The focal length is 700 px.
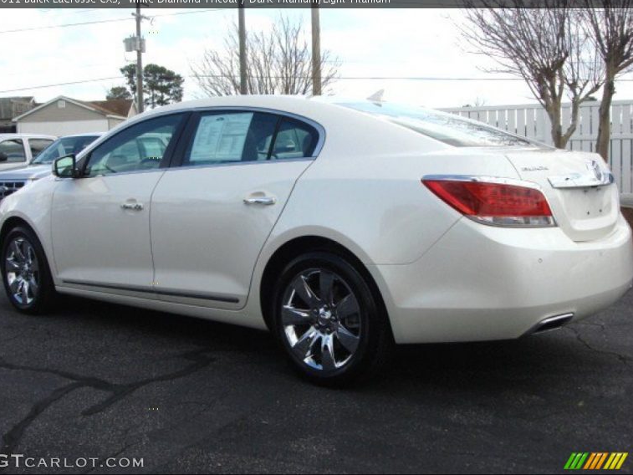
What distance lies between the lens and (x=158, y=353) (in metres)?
4.48

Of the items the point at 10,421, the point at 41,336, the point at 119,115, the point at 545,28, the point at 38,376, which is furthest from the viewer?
the point at 119,115

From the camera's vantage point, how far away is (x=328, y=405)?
11.5 ft

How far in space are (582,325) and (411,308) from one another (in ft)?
7.13

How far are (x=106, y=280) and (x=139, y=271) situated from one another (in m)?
0.36

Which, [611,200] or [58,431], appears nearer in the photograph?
[58,431]

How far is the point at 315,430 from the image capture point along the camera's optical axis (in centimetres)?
321

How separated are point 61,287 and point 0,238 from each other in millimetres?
902

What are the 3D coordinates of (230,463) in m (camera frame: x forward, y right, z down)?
(2.90, -0.36, 0.94)

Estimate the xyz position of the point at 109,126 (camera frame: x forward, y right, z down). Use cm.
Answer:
(4990, -1481, -795)

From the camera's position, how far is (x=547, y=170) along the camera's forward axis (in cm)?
341

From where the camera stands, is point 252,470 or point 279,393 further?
point 279,393

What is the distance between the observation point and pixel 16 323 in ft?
17.4

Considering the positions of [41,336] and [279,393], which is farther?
[41,336]

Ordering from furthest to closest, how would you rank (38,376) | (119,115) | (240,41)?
(119,115) → (240,41) → (38,376)

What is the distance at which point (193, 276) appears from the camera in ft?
14.0

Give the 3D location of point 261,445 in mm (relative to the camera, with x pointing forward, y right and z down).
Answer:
(3068, -244, 918)

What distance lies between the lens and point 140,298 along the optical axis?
15.3ft

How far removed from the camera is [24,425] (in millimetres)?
3323

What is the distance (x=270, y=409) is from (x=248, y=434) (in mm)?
307

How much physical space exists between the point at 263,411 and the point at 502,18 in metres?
7.02

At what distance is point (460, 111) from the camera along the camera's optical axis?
1186 centimetres

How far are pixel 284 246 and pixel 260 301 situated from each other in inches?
14.9
